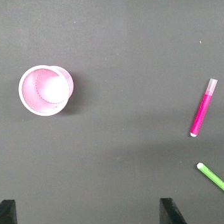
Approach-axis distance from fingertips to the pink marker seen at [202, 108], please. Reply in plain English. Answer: For the fingertips to be even with the pink marker seen at [202, 108], the arm must advance 38 centimeters.
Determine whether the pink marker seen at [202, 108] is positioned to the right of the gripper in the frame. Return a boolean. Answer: True
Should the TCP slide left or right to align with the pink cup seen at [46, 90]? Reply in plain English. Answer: To reach the pink cup seen at [46, 90], the hand has to go left.
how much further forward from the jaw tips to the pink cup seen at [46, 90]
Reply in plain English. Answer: The forward offset of the pink cup seen at [46, 90] from the gripper's fingertips along the gripper's pointing direction is 37 centimeters.
